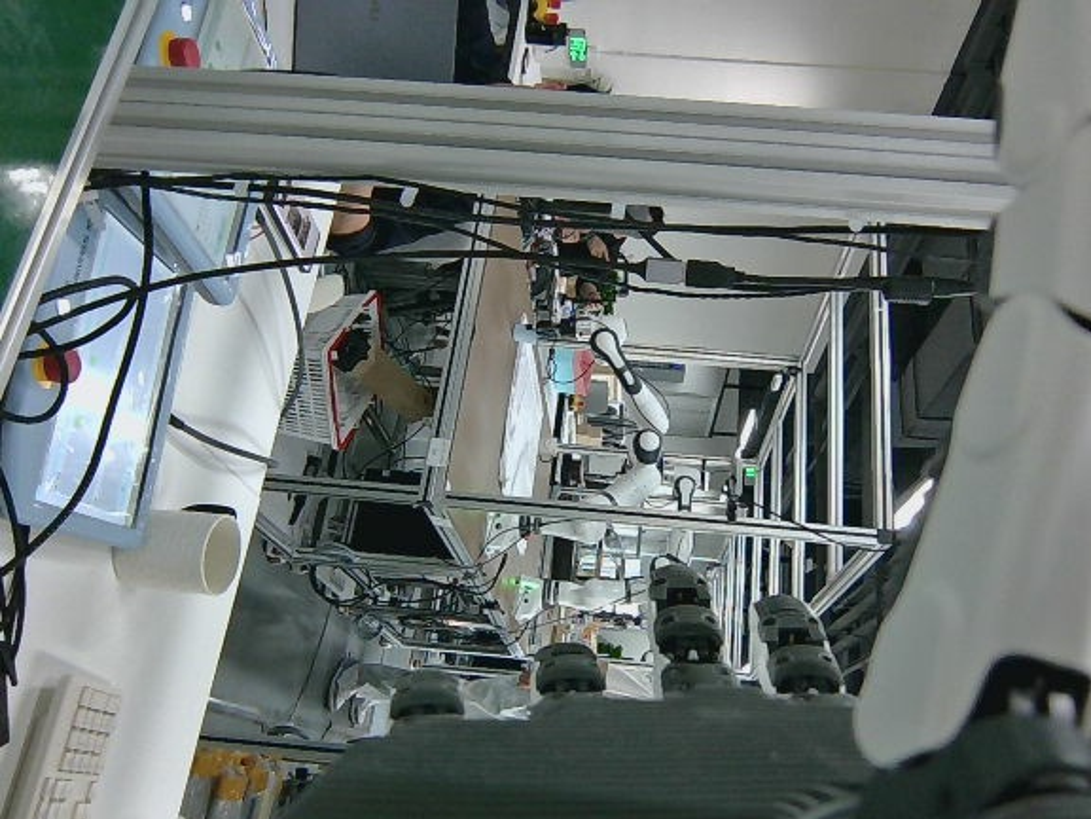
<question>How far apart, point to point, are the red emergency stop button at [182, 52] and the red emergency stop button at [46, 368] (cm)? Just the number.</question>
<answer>29</answer>
